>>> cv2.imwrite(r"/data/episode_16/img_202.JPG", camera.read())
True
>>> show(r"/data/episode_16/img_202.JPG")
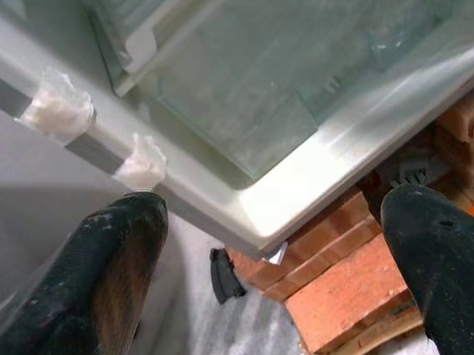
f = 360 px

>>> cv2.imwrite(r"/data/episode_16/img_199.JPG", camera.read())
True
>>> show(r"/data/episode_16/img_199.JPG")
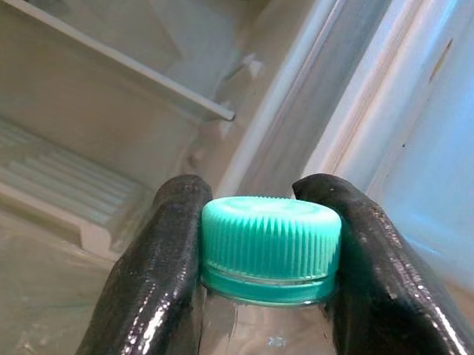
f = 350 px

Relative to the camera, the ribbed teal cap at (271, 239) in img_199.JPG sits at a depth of 7cm.
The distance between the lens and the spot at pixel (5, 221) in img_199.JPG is 33cm.
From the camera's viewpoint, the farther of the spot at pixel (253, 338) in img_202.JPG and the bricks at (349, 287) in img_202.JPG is the spot at pixel (253, 338) in img_202.JPG.
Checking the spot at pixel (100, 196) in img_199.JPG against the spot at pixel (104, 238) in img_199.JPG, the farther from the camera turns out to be the spot at pixel (100, 196) in img_199.JPG.
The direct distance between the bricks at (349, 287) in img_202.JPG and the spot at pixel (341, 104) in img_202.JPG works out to 30cm.
